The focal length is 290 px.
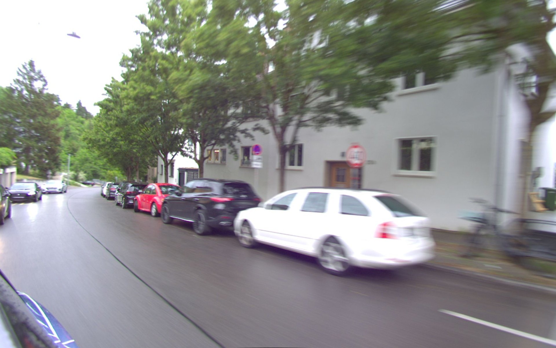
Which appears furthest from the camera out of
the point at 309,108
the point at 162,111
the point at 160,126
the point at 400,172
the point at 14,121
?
the point at 14,121

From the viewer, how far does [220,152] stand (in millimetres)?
25061

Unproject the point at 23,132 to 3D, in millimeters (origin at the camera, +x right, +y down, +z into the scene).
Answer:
(-46828, -7384, 53952)

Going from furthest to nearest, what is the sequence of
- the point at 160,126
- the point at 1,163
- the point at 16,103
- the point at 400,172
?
the point at 16,103
the point at 1,163
the point at 160,126
the point at 400,172

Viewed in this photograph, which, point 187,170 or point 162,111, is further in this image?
point 187,170

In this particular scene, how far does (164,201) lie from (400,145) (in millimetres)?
8999

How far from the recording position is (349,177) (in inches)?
503

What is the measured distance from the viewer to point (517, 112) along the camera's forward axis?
965cm

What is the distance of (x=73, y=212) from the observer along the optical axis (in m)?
13.1

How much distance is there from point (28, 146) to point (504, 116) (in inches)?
2502

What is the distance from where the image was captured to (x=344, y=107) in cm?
792

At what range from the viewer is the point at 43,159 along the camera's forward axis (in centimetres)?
5098

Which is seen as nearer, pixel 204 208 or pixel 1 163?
pixel 204 208

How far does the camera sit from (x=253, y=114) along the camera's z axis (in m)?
13.3

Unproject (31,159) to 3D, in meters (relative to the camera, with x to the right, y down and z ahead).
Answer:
(-42.23, -2.29, 50.39)

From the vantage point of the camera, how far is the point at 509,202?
9343 mm

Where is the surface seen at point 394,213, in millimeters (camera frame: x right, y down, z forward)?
(1846, 603, 4400)

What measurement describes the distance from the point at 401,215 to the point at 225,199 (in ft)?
16.0

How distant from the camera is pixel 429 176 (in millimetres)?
9717

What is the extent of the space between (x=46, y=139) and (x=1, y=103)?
8461 mm

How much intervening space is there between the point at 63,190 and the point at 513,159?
44028 mm

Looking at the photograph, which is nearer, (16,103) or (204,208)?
(204,208)

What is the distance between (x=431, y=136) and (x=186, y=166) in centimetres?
2415
